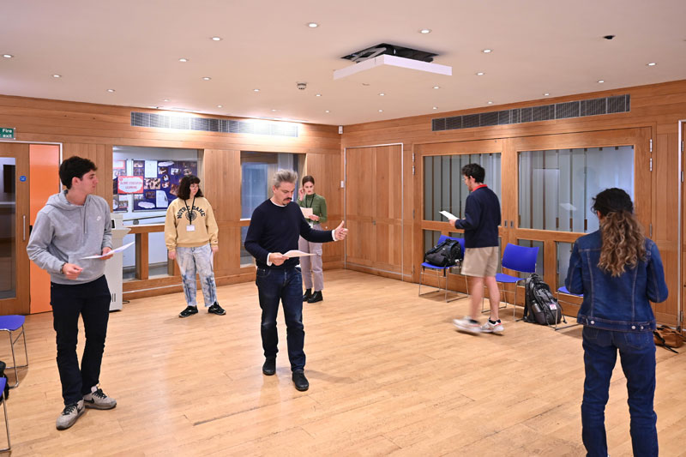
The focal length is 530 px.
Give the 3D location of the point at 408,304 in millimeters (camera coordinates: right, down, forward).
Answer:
(909, 1057, 7312)

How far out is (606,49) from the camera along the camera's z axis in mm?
4457

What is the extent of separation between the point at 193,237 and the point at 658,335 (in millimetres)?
5341

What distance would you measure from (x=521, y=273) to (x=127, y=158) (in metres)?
6.00

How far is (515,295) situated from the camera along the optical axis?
22.2ft

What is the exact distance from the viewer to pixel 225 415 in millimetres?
3750

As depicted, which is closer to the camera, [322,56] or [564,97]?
[322,56]

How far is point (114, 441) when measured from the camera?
132 inches

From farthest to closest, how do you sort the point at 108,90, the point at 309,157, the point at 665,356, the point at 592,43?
1. the point at 309,157
2. the point at 108,90
3. the point at 665,356
4. the point at 592,43

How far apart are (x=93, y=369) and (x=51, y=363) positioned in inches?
53.8

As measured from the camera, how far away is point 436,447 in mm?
3301

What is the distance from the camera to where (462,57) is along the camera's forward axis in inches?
189

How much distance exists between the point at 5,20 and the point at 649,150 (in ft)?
20.6

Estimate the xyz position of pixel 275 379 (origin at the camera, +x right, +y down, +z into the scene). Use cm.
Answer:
(-57, 127, 445)

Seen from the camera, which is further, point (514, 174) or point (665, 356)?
point (514, 174)

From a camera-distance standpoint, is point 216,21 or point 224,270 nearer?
point 216,21

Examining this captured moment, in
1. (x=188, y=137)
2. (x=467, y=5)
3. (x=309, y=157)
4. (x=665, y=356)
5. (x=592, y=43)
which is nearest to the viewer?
(x=467, y=5)

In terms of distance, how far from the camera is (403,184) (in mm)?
9023

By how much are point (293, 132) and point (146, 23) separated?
5.73 meters

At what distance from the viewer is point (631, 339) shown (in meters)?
2.60

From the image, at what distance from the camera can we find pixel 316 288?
744 cm

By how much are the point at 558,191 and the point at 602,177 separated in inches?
22.9

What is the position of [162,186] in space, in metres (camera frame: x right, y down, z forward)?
(-2.86, -0.66, 8.35)
